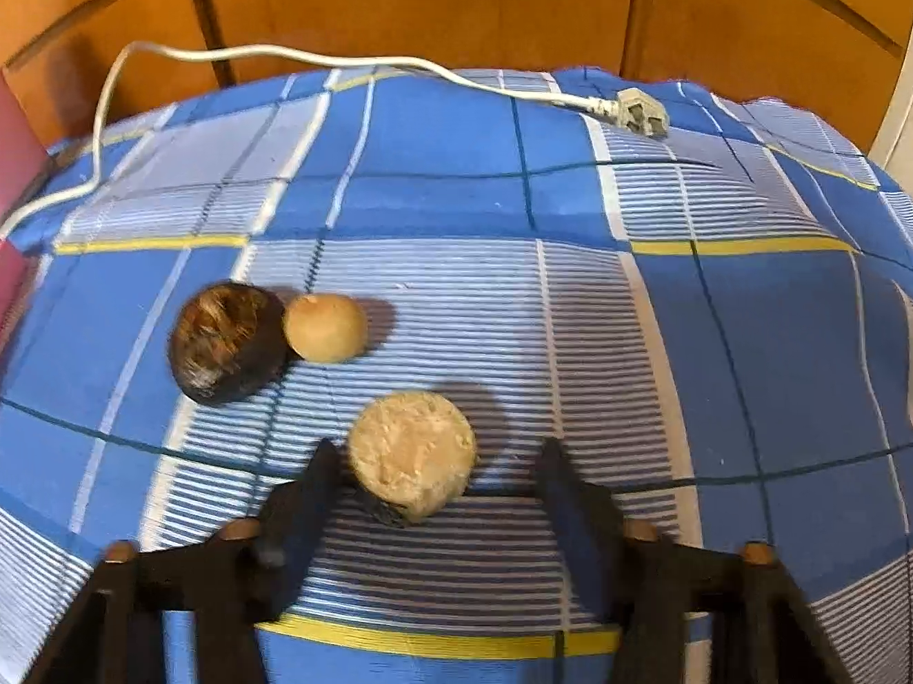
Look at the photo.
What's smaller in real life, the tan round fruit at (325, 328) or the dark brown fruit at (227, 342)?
The tan round fruit.

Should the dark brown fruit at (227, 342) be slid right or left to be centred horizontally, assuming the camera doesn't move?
Right.

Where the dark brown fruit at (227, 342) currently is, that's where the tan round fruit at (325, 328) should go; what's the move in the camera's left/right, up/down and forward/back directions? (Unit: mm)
33 mm left, then 5 mm down, then 6 mm back.

